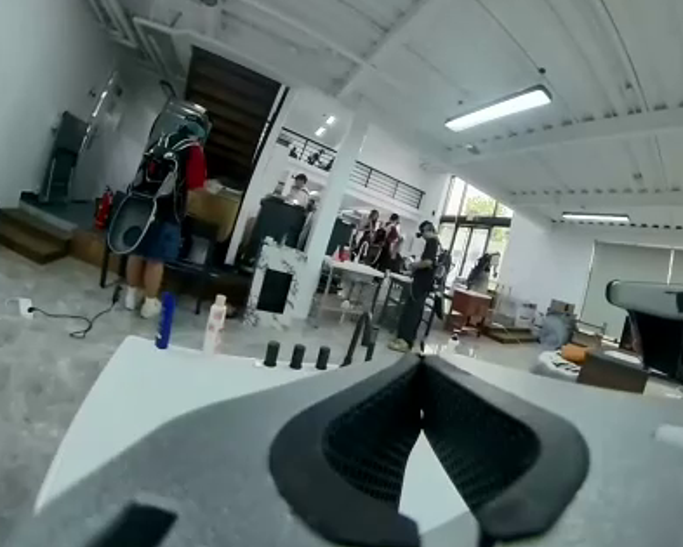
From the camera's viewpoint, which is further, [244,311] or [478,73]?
[244,311]

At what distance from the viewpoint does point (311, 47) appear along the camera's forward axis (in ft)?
7.513

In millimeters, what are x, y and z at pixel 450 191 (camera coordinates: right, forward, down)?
(2512, 5540, -1899)

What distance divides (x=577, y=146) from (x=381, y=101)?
101.93 inches

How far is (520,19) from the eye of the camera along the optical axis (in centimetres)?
99.5

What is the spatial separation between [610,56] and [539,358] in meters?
3.497

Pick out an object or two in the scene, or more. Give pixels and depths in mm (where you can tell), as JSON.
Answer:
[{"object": "pale bottle", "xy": [216, 323], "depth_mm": 900}, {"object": "blue bottle", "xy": [164, 320]}]

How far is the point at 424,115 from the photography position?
2.854 meters

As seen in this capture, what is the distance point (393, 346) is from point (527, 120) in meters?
3.083

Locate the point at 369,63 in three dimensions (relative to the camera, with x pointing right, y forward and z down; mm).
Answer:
(151, 1990, -1950)

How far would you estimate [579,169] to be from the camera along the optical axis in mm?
2408

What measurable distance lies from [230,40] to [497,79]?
9.812ft

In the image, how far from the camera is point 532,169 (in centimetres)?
303.6

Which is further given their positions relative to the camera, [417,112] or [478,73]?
[417,112]

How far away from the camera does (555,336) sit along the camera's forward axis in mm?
4393

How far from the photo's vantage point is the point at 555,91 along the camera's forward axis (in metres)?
1.449

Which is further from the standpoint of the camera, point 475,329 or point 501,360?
point 475,329

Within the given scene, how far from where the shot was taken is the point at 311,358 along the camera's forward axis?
243.4cm
